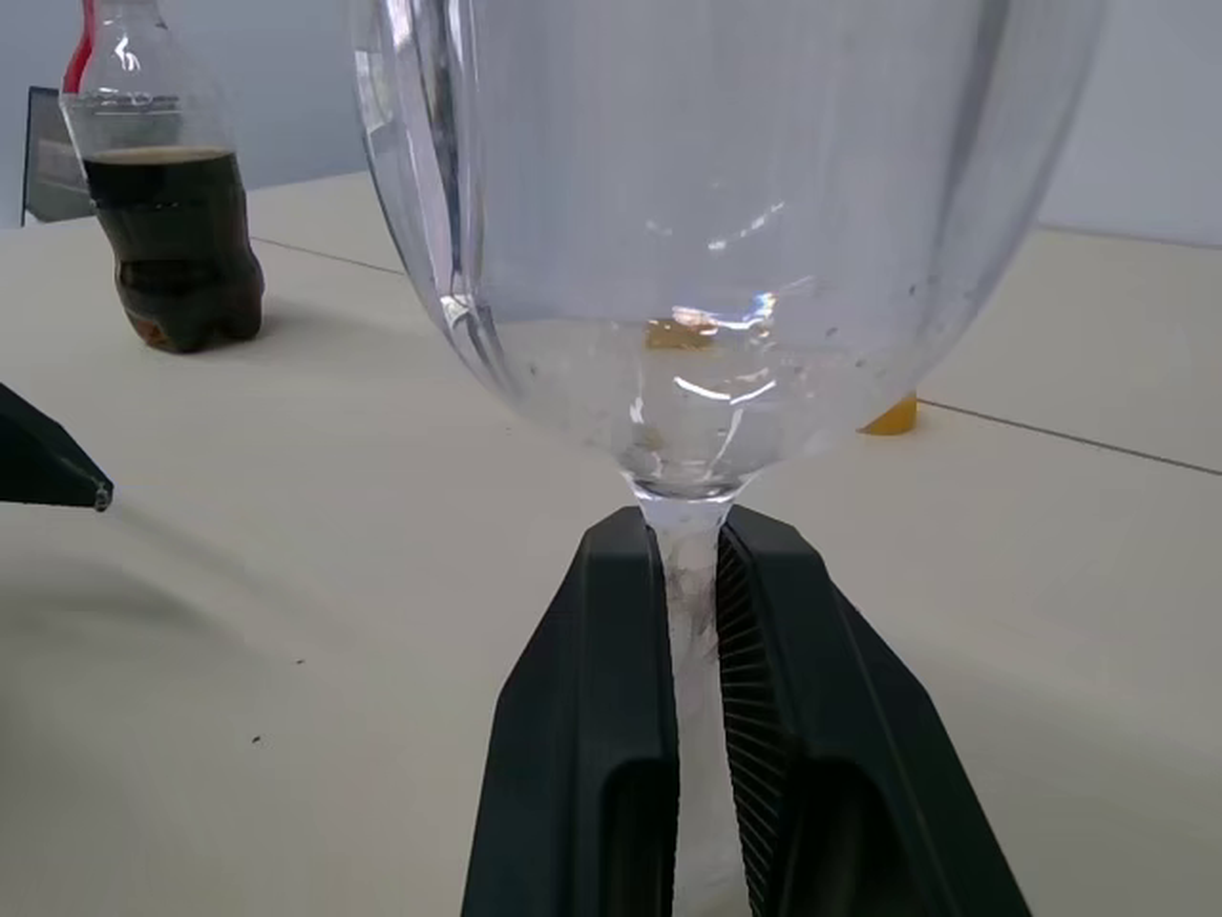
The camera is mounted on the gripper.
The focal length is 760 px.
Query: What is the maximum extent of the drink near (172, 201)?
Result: 9 centimetres
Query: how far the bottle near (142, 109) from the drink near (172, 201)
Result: 4 centimetres
